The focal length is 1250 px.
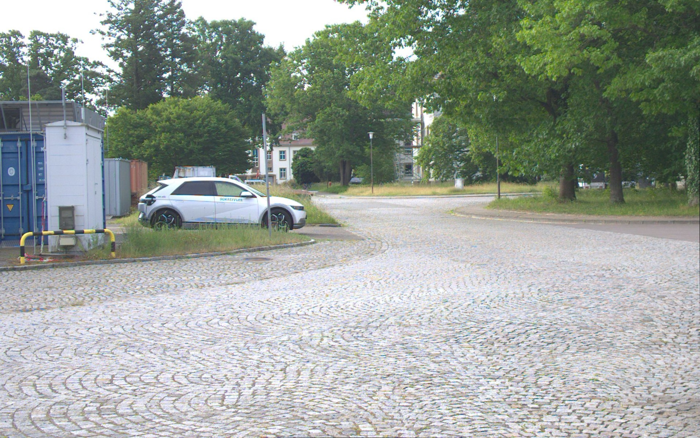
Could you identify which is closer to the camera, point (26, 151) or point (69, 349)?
point (69, 349)

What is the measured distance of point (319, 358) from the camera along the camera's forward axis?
10.7m

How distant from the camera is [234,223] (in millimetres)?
33830

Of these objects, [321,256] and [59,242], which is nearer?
[321,256]

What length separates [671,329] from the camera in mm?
12963

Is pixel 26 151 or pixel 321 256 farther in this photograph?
pixel 26 151

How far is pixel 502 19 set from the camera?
141 feet

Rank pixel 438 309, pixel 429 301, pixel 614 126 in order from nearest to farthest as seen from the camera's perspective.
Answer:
pixel 438 309 < pixel 429 301 < pixel 614 126

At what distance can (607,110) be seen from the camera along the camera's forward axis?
146 ft

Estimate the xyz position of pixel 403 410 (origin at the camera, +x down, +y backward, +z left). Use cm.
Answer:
(132, -849, -38)

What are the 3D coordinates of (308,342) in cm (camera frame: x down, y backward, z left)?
(120, -1179, 36)

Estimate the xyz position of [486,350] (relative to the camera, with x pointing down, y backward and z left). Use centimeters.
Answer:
(124, -1147, -127)

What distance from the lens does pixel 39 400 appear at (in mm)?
8904

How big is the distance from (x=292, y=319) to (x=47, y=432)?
5928 millimetres

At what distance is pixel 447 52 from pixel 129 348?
125ft

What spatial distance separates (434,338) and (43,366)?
378 centimetres

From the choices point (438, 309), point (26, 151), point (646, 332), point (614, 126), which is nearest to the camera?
point (646, 332)

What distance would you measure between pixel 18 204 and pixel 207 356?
18930 mm

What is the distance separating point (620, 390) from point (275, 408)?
2.74m

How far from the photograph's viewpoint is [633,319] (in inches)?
538

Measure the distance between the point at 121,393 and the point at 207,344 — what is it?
8.65 ft

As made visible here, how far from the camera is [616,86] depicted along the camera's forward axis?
150ft

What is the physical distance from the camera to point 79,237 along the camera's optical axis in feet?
81.8
